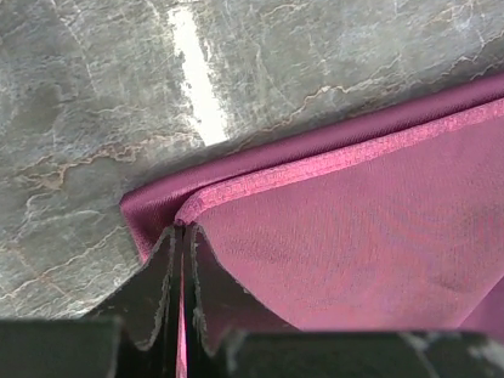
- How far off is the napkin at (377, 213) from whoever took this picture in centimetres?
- About 17.5 cm from the camera.
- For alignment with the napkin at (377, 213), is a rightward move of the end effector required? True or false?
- True.
